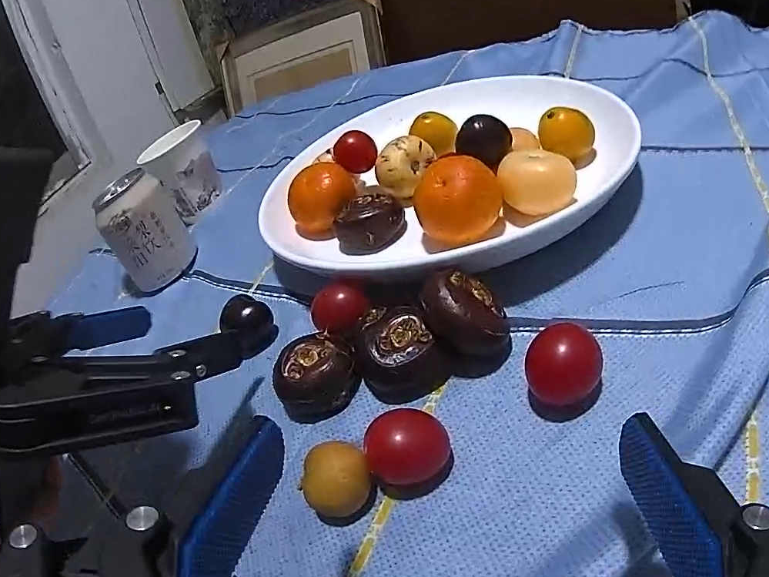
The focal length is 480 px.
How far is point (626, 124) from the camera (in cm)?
27.3
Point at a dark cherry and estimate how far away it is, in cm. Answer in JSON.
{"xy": [247, 317], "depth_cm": 23.9}
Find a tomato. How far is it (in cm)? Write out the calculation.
Position in the image: (409, 446)
Opposite edges: (365, 458), (448, 435)
Apparent span = √((448 - 365)² + (458 - 435)²) = 86 px
True span ≈ 3.1 cm
Depth = focal length · true span / apparent span = 480 · 3.1 / 86 = 17.3 cm
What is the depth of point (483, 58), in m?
0.551
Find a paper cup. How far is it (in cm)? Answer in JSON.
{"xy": [182, 169], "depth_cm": 37.3}
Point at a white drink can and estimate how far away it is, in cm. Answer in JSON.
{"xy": [147, 234], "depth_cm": 30.7}
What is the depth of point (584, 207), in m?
0.213
